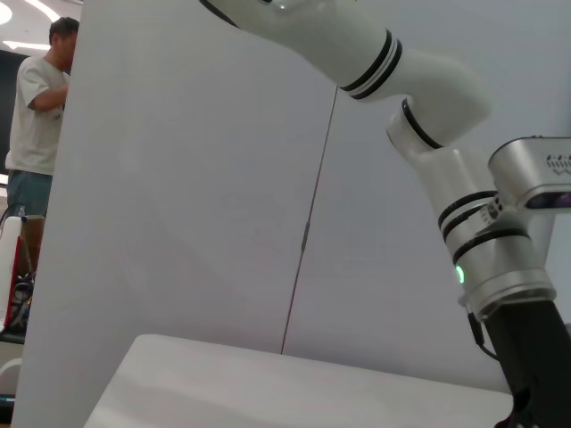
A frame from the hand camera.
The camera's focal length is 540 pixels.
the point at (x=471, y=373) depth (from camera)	805 millimeters
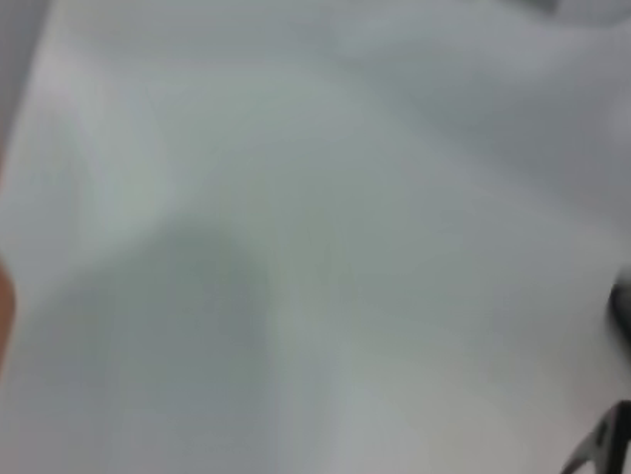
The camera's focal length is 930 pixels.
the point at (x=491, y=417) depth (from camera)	358 millimeters
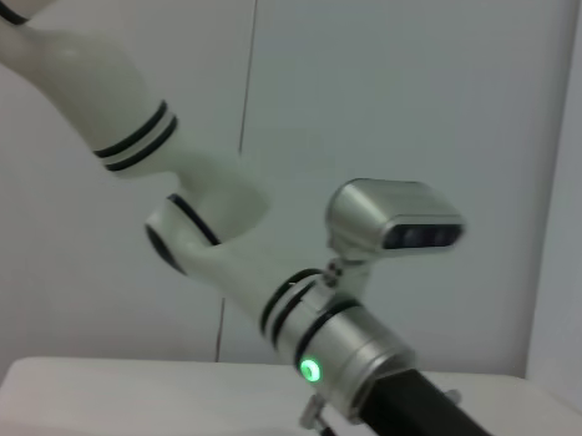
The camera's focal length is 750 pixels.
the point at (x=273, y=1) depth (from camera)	767 millimeters
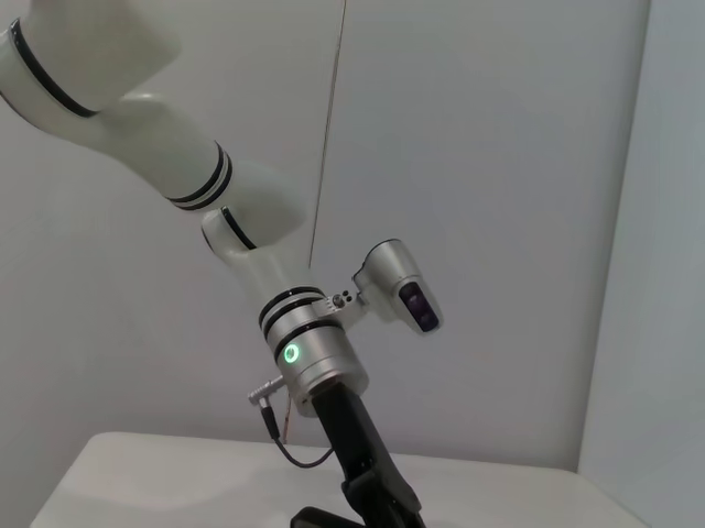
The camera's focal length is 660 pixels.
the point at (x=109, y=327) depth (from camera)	737 millimeters
